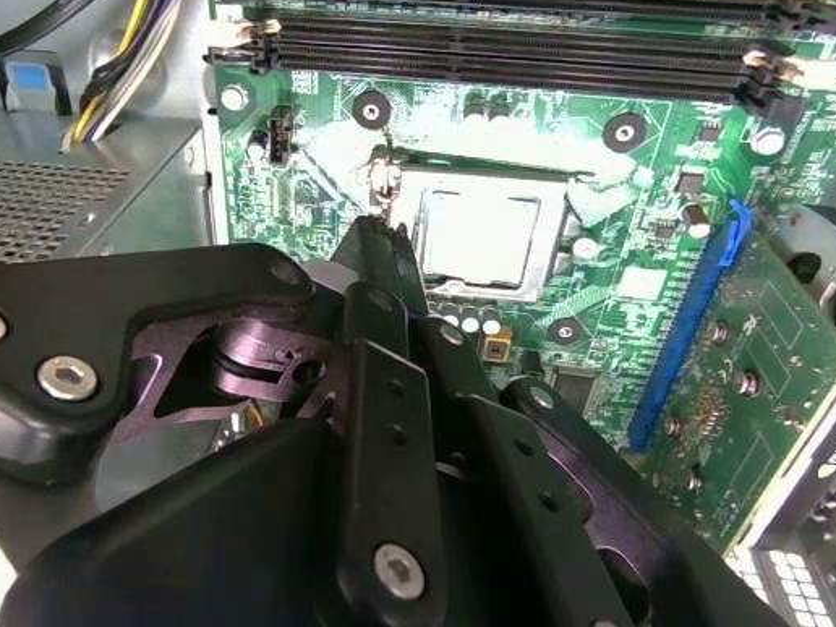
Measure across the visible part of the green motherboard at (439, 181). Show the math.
Physical size ≈ 18.9 cm
Opposite edges: (217, 181), (835, 181)
Size in pixels = 835 − 217 = 618 px
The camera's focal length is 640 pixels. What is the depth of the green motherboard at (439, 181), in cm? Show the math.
Depth = focal length × physical size / size in pixels = 640 × 18.9 / 618 = 19.6 cm
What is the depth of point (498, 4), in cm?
17.0
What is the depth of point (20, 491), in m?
0.067
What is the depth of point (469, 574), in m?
0.077
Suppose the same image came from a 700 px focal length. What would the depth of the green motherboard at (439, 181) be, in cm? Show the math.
Depth = focal length × physical size / size in pixels = 700 × 18.9 / 618 = 21.4 cm
